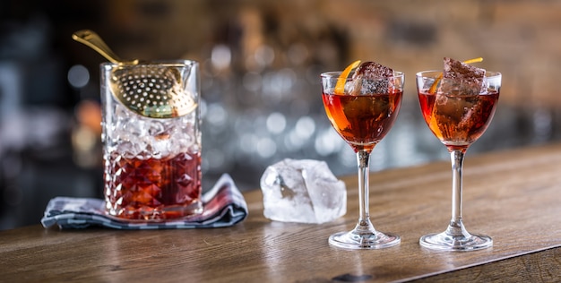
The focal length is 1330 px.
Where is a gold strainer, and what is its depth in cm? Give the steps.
Pixel: (143, 82)
Edge pixels: (73, 35), (188, 113)
Apparent size = √((188 − 73)² + (113 − 35)²) = 139 px
Real size ≈ 13.2 cm
Distance from the camera = focal length × real size ÷ apparent size = 1330 × 13.2 ÷ 139 = 126.3 cm
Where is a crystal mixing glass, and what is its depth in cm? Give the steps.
Pixel: (151, 139)
Edge pixels: (151, 64), (152, 219)
Apparent size = √((152 − 151)² + (219 − 64)²) = 155 px
Real size ≈ 14.8 cm
Distance from the camera = focal length × real size ÷ apparent size = 1330 × 14.8 ÷ 155 = 127.0 cm
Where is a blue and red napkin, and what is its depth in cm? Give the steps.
Pixel: (95, 213)
Edge pixels: (43, 217), (245, 206)
Apparent size = √((245 − 43)² + (217 − 206)²) = 202 px
Real size ≈ 19.1 cm
Distance from the camera = focal length × real size ÷ apparent size = 1330 × 19.1 ÷ 202 = 125.8 cm
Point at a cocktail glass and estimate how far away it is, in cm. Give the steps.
Pixel: (456, 137)
Edge pixels: (456, 250), (458, 83)
Apparent size = √((458 − 456)² + (250 − 83)²) = 167 px
Real size ≈ 14.3 cm
Distance from the camera = focal length × real size ÷ apparent size = 1330 × 14.3 ÷ 167 = 113.9 cm
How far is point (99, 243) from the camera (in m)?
1.188
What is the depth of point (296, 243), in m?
1.172
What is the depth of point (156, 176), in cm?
126.1
